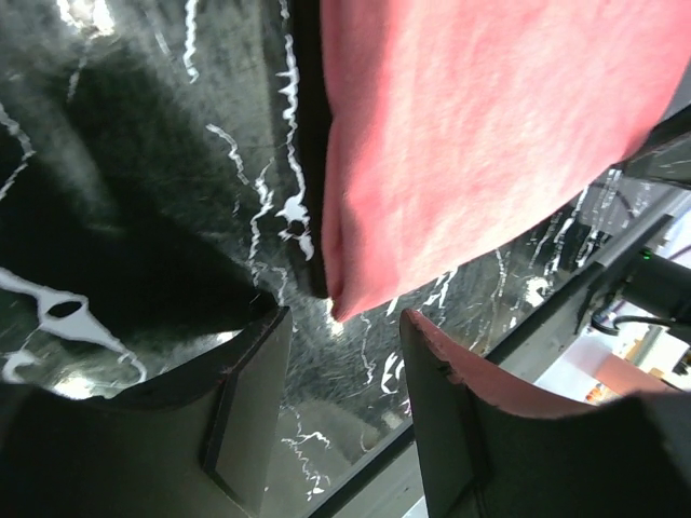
(1) Less than 200 mm from the camera: is that where pixel x=229, y=112 is? Format: JSON
Solution: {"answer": true}
(2) What's the straight distance from pixel x=579, y=202 over to pixel x=263, y=168 in millimeters? Format: JSON
Solution: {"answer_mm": 264}
(3) Camera distance of pixel x=263, y=168 in millimeters? Format: JSON
Solution: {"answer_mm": 118}
(4) Report the depth value at pixel x=243, y=364. Answer in millimeters. Format: JSON
Solution: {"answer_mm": 92}
(5) Is the separation between pixel x=354, y=287 and the camera under 290 mm? Format: JSON
Solution: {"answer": true}
(6) Estimate the camera's range to pixel x=579, y=202. Answer in millimeters. Format: JSON
Solution: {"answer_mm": 300}
